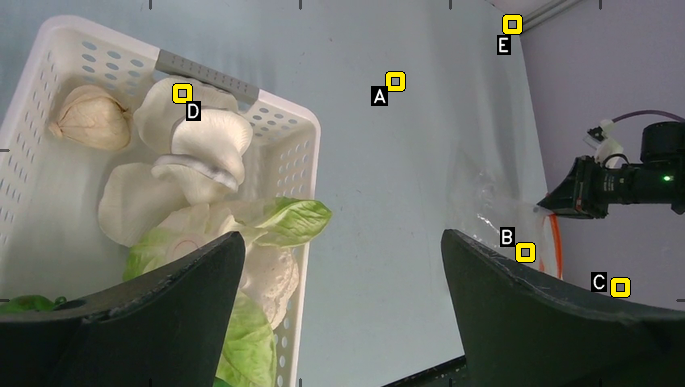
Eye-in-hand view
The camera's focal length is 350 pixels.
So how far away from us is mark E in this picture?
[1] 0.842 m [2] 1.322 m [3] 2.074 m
[1]

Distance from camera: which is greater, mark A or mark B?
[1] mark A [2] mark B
[2]

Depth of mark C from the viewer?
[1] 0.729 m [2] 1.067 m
[1]

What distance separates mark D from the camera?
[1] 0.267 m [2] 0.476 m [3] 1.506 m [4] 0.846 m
[1]

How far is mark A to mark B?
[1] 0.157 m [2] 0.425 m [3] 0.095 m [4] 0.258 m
[2]

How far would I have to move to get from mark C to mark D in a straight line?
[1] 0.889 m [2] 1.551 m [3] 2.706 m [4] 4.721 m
[1]

